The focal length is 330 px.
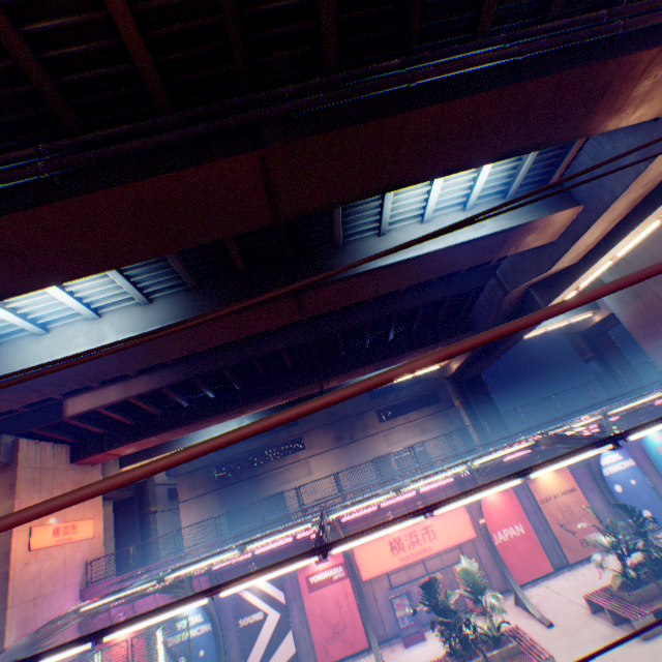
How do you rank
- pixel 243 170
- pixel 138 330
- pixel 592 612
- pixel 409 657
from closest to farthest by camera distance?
pixel 243 170, pixel 138 330, pixel 592 612, pixel 409 657

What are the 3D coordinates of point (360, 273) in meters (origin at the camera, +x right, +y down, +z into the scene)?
(1.06, -2.06, 11.87)

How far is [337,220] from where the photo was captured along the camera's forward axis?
10.9 metres

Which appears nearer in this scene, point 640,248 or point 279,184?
point 279,184

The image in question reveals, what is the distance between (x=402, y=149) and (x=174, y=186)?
5.16 m

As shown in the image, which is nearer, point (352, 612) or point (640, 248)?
point (352, 612)

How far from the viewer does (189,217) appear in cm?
754

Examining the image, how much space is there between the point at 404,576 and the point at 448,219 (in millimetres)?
18177

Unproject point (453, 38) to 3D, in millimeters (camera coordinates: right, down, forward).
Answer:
(2754, -6566, 7438)

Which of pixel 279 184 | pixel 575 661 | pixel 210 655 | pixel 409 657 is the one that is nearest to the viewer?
pixel 575 661

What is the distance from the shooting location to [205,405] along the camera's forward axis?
21.4 m

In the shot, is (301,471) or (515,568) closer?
(515,568)

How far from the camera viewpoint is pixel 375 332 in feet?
71.5

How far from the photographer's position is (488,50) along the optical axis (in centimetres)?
741

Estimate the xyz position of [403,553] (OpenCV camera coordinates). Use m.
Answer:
(3.96, 12.09, 17.95)

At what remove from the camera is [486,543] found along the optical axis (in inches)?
685

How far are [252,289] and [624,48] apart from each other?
11477 millimetres

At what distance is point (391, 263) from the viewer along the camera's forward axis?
11938 millimetres

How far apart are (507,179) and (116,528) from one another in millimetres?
36442

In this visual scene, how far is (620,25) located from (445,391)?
38968 millimetres

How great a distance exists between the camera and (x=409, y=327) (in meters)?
22.6

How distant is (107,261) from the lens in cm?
786

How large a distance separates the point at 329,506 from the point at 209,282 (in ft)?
30.6
